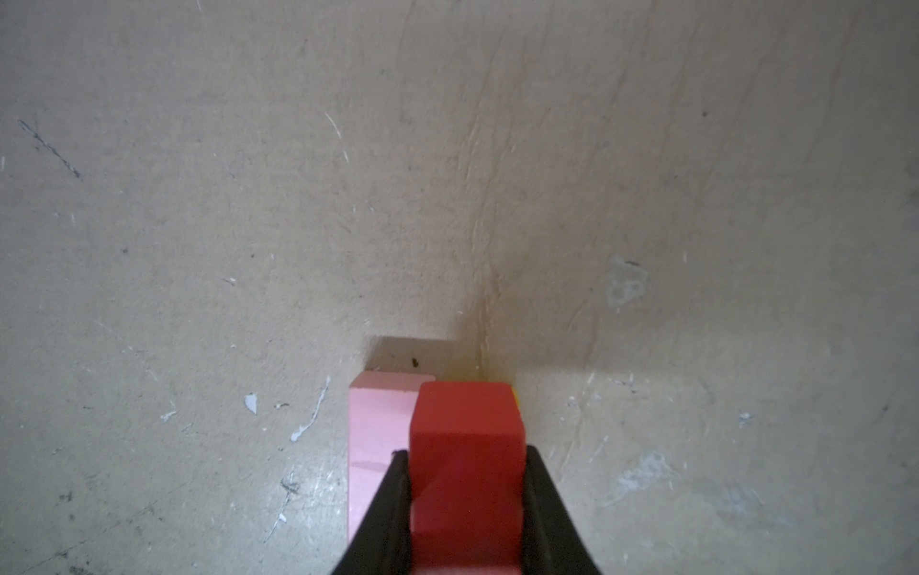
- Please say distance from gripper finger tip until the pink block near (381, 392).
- 3.5 cm.
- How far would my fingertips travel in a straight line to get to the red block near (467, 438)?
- 2.2 cm.
